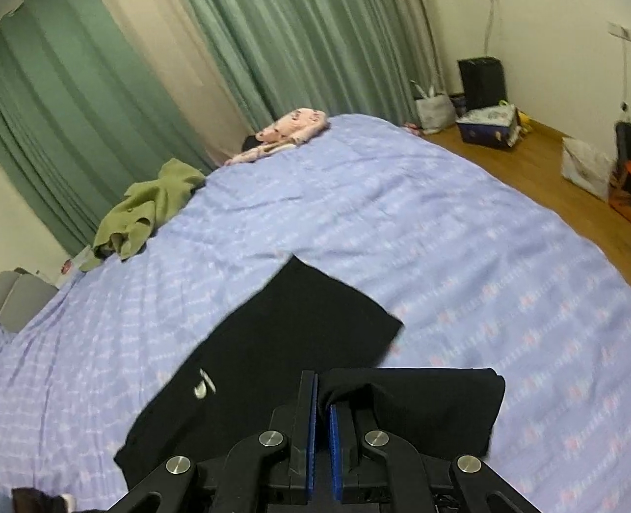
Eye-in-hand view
**what is distance of pixel <168, 88> to the camera
Measure in centimetres. Tell me briefly.**
The photo places pixel <168, 88> at a depth of 155.8 centimeters.

**What is the distance between the camera and pixel <512, 129>? Measure in centimetres. Use a full sentence.**
In this image, the depth of pixel <512, 129> is roughly 153.3 centimeters.

**Is it pixel <339, 87> or the spot at <277, 352> that's farther from the camera? Use a full sentence.**
In this photo, of pixel <339, 87> and the spot at <277, 352>, the more distant one is pixel <339, 87>.

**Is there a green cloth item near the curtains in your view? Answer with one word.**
Yes

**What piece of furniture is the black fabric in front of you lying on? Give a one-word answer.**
Bed

**I need to know: is pixel <291, 237> over 100 centimeters from the camera? Write 1 for yes and 0 for no.**
0

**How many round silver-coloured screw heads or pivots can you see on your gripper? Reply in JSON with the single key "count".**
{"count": 4}

